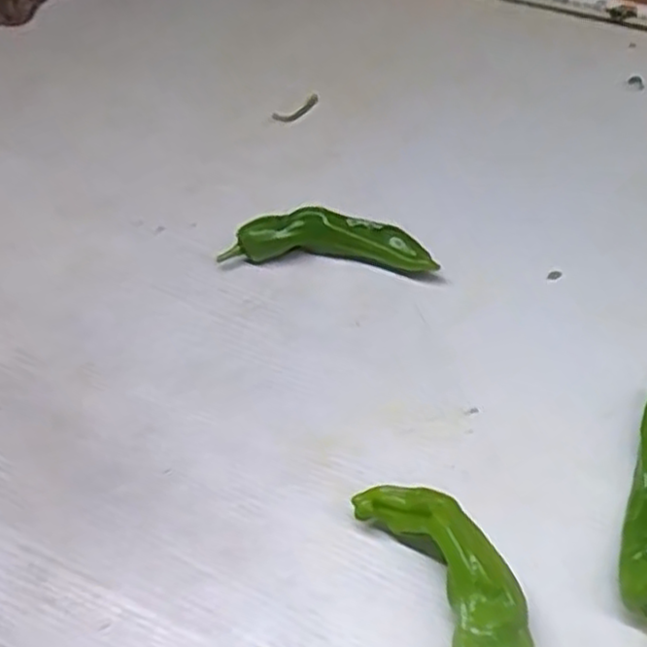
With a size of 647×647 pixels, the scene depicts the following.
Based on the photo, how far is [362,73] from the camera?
2.500 feet

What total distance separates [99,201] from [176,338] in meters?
0.239

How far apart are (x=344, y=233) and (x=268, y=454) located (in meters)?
0.196

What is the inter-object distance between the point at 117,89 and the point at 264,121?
0.228 metres

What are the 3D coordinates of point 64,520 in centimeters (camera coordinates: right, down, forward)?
(-16.7, 12.9, 49.0)

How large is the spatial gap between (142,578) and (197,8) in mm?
779

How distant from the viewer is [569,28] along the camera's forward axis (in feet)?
2.532

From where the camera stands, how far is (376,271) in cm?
59.3

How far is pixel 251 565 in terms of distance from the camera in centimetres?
44.6

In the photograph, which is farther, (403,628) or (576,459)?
(576,459)

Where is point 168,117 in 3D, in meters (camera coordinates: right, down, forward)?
(-0.161, -0.215, 0.837)

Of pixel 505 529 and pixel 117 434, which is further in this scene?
pixel 117 434

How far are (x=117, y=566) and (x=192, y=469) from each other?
0.077 metres

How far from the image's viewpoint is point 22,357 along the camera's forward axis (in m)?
0.602

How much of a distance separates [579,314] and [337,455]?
0.205m

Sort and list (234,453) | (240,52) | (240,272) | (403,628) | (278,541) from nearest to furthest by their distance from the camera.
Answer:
(403,628) < (278,541) < (234,453) < (240,272) < (240,52)

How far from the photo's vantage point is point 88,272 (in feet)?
2.190

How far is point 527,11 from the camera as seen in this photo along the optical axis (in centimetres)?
79.8

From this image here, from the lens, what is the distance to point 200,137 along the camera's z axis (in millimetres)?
791

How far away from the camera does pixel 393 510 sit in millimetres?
428

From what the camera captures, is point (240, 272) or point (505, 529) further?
point (240, 272)

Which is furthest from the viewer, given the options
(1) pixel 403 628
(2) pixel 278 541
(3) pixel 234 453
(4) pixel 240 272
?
(4) pixel 240 272

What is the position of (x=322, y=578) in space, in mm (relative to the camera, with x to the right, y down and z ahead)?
(-1, 153, 433)
